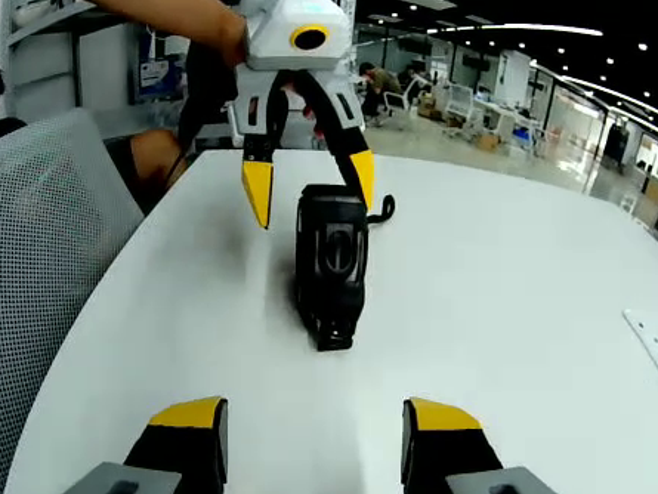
The spot at pixel (136,345) lies at roughly 18.2 cm from the camera.
The tape measure at (333,261) lies at roughly 19.3 cm from the camera.
The spot at pixel (371,324) lies at roughly 22.4 cm from the camera.
The spot at pixel (460,321) lies at roughly 23.1 cm from the camera.
The spot at pixel (278,351) lies at roughly 19.8 cm from the camera.
The spot at pixel (104,420) lies at roughly 12.9 cm from the camera.
The distance of the tape measure at (333,261) from the spot at pixel (104,420) is about 17.7 cm.
The scene depth at the spot at pixel (516,320) is 23.4 cm.
